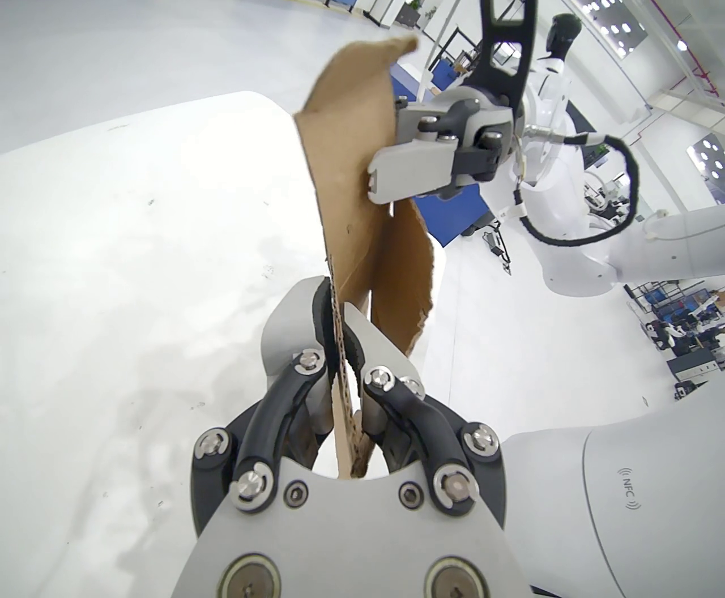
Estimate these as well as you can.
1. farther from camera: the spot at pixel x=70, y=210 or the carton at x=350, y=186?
The spot at pixel x=70, y=210, by depth.
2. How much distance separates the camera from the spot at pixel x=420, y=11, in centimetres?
It's about 534.6 cm away.
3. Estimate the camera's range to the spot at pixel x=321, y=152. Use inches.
3.6 in, roughly.
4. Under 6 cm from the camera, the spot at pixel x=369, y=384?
Nope.
